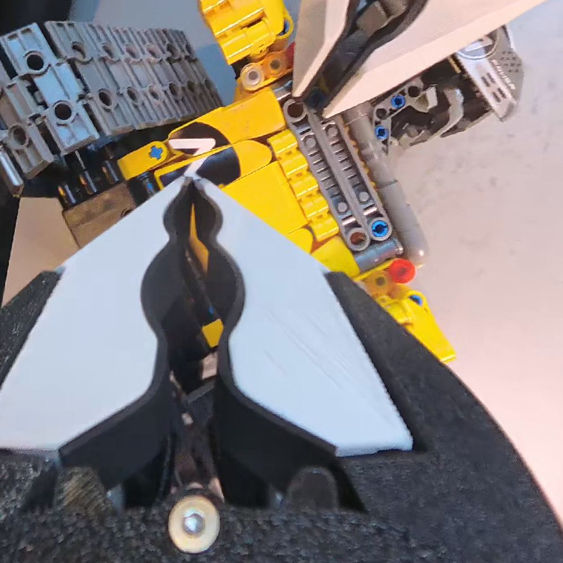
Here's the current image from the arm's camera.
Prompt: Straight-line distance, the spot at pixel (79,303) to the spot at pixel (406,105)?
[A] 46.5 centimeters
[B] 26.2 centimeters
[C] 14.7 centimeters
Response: [C] 14.7 centimeters

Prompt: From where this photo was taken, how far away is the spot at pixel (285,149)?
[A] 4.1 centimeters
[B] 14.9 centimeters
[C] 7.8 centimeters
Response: [B] 14.9 centimeters

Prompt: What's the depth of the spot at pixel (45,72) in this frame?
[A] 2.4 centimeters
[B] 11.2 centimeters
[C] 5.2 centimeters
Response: [B] 11.2 centimeters

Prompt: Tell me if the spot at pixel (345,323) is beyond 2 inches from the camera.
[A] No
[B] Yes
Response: [B] Yes

